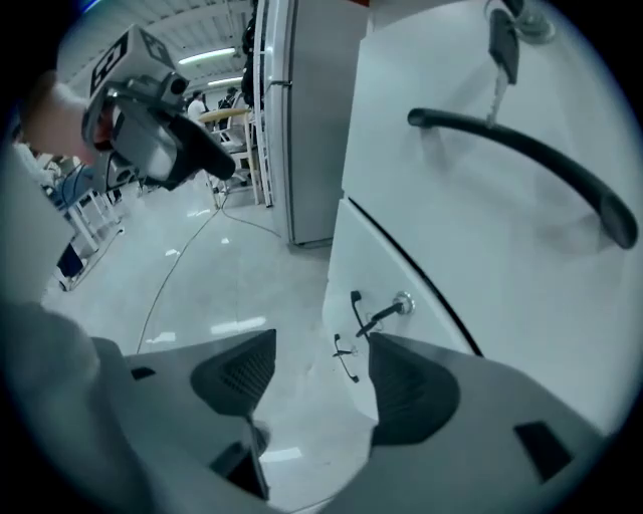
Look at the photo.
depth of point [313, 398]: 36 centimetres
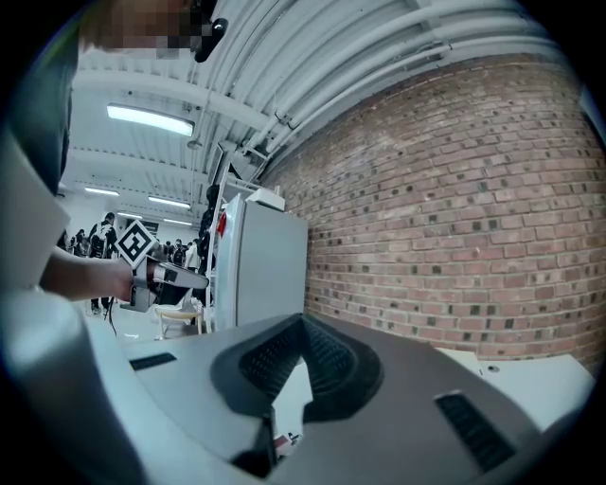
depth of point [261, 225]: 83 centimetres
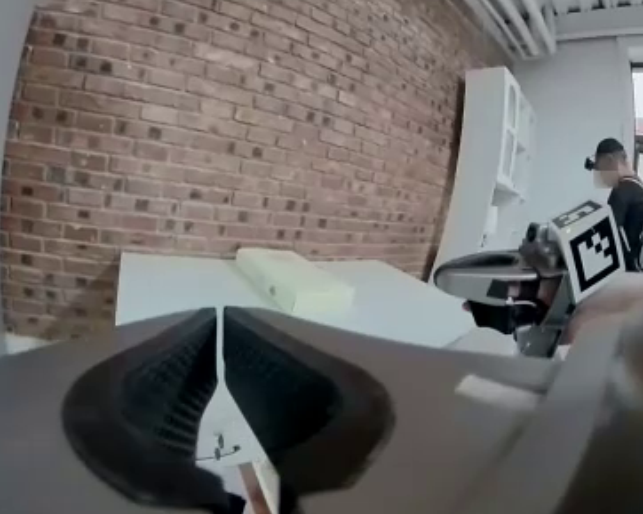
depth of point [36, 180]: 46 centimetres
